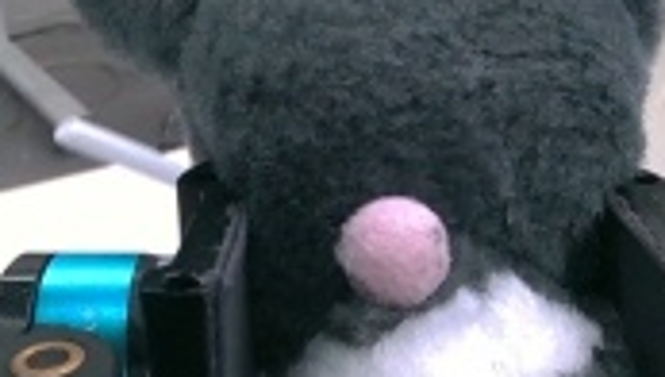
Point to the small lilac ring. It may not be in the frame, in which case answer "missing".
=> missing
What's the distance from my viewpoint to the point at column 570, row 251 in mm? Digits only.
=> 92
